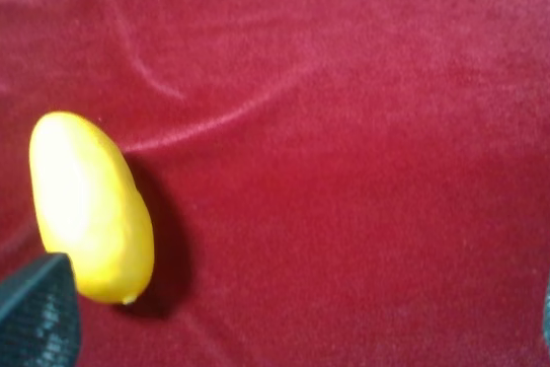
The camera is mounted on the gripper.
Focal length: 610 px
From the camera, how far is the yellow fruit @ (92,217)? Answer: Around 13.0 inches
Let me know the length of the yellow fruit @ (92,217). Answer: Around 4.8 inches
